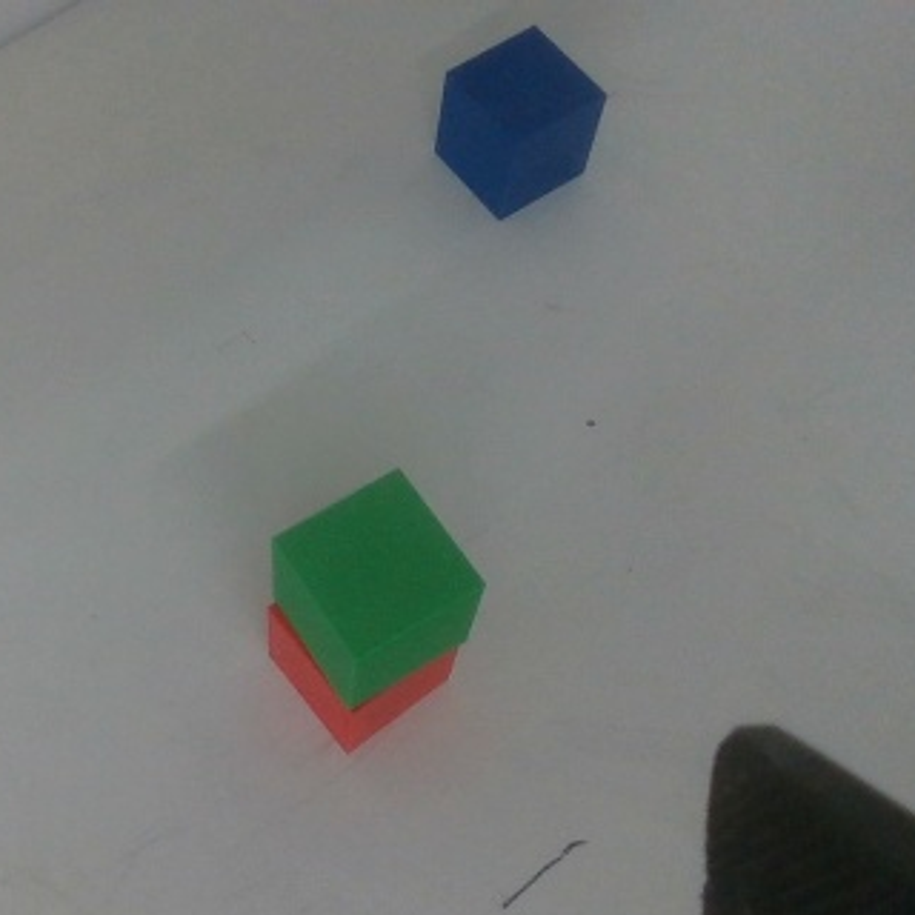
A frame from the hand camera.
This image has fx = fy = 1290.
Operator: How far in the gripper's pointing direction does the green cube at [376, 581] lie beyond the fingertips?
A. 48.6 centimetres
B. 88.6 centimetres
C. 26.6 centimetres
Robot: C
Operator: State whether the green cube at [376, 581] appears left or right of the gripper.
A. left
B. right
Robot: B
